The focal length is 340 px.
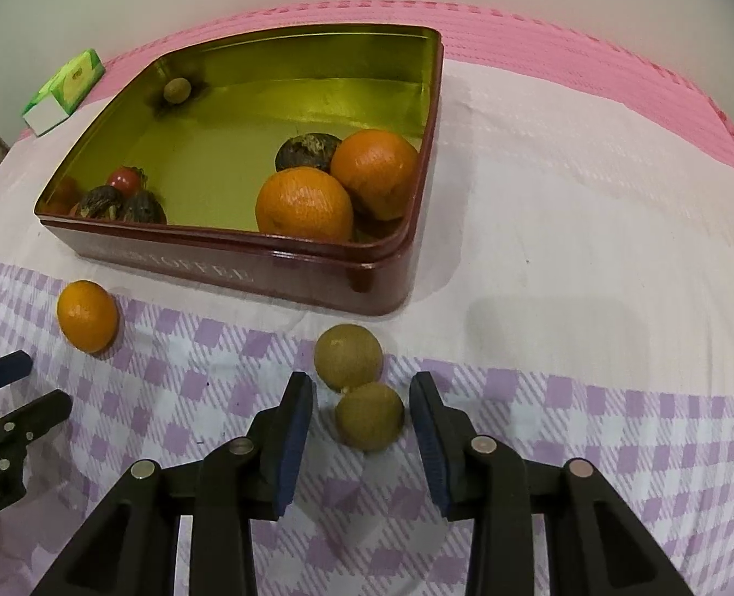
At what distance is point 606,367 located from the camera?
0.123 metres

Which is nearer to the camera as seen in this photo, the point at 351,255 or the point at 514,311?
the point at 351,255

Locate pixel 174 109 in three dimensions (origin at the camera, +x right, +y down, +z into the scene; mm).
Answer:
(-169, -167, 228)

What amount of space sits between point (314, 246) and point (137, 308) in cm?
12.1

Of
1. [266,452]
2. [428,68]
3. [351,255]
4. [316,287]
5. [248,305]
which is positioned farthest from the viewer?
[428,68]

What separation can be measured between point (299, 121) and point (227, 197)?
72 millimetres

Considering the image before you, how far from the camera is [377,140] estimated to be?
12.5 cm

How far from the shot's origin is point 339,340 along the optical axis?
11.6 centimetres

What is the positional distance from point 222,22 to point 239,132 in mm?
306

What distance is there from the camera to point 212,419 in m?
0.127

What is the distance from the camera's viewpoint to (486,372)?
12.7cm

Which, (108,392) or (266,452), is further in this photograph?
(108,392)

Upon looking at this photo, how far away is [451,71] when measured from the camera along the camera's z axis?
215 millimetres

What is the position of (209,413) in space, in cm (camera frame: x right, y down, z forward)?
(-6.8, 5.0, 12.8)

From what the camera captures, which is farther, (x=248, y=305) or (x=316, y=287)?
(x=248, y=305)

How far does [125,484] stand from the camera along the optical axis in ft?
0.178

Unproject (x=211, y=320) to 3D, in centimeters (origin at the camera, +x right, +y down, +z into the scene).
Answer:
(-7.2, 1.1, 14.5)

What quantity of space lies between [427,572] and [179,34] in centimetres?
62.3

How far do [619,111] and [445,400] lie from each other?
28.4 cm

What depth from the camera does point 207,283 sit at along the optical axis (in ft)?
0.497

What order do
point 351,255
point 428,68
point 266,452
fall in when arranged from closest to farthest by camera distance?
1. point 266,452
2. point 351,255
3. point 428,68

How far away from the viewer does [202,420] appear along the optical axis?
127 mm

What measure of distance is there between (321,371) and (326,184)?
70 mm
